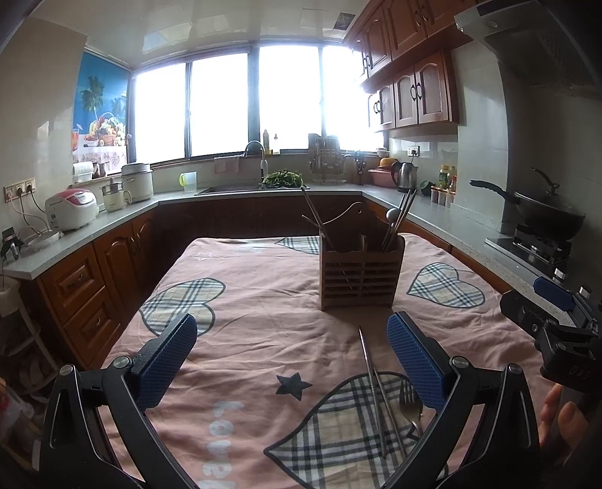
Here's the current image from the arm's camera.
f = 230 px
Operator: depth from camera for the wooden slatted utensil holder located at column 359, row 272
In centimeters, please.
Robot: 39.0 cm
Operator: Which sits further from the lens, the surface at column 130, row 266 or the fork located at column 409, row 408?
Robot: the surface at column 130, row 266
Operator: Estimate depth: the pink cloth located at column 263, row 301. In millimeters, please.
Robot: 441 mm
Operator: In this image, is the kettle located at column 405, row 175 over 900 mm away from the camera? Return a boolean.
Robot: true
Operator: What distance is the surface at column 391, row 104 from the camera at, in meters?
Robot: 1.366 m
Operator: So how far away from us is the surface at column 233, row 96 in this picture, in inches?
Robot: 74.5 in
